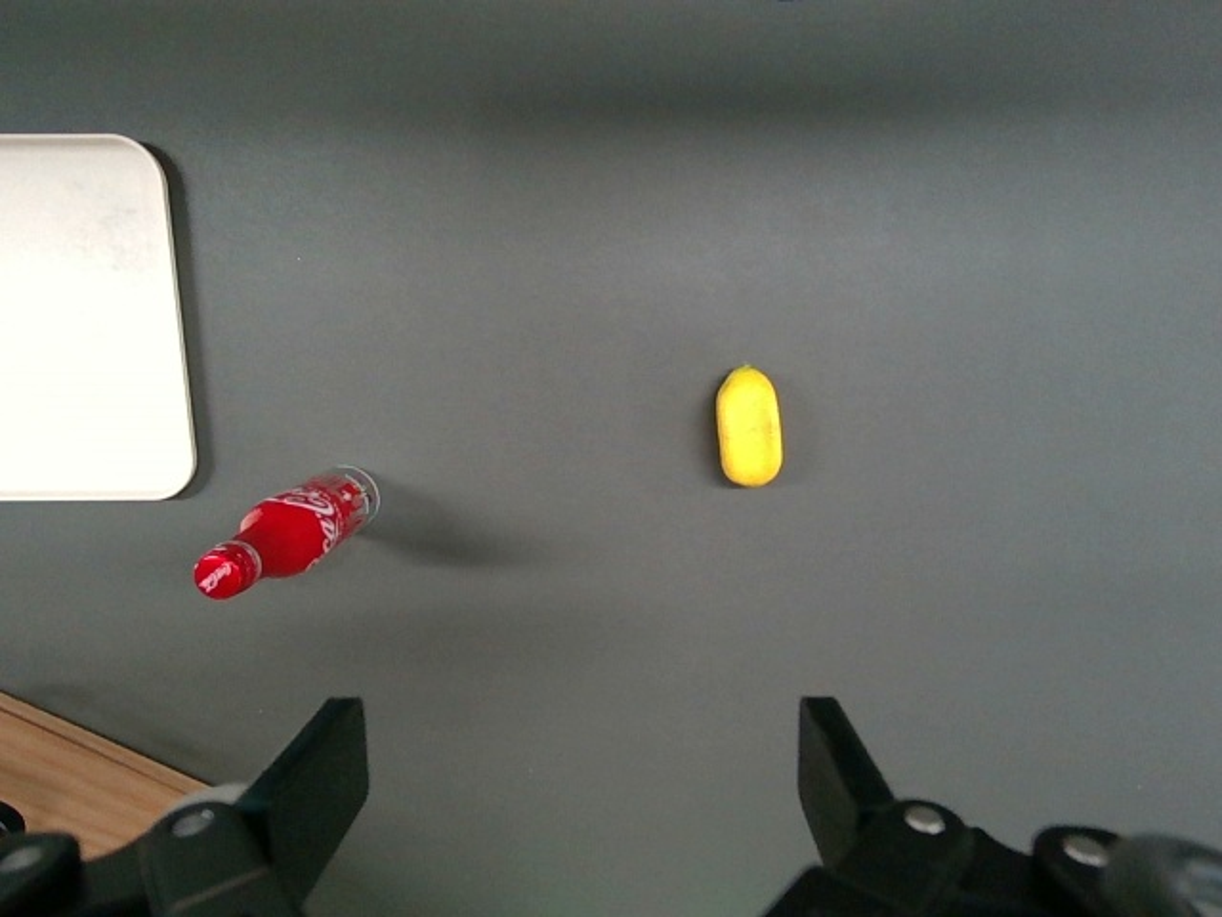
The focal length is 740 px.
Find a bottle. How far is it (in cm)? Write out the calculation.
Pixel: (298, 524)
Endpoints: (269, 498), (303, 570)
Apparent size = sqrt((303 - 269)**2 + (570 - 498)**2) = 80 px
True size ~ 5.1 cm
Distance from the camera = focal length * true size / apparent size = 740 * 5.1 / 80 = 47.2 cm
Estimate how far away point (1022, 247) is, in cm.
54.3
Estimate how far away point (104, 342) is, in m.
0.554
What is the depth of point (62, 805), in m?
0.547
